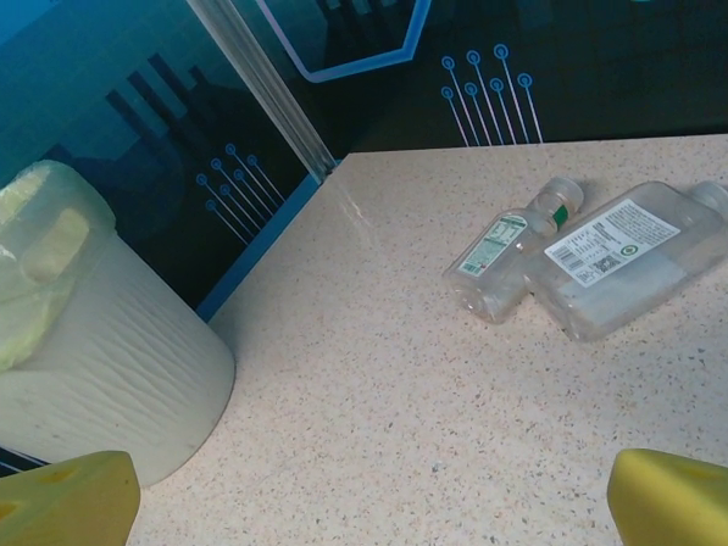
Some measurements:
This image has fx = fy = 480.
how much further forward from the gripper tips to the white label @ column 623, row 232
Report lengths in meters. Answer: approximately 0.306 metres
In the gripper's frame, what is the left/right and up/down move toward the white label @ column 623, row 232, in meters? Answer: right by 0.211 metres, then down by 0.052 metres
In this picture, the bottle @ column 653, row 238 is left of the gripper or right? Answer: right
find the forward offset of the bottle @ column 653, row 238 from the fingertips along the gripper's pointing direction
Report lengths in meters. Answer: approximately 0.285 metres
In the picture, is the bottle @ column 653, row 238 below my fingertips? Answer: no
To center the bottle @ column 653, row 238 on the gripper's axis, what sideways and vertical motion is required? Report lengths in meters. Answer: right by 0.223 metres, then down by 0.050 metres
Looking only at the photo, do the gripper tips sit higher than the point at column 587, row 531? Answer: yes
